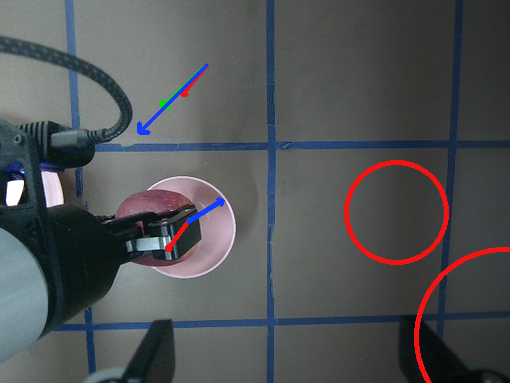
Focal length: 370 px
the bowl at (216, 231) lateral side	Left.
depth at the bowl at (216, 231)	48.0 centimetres.
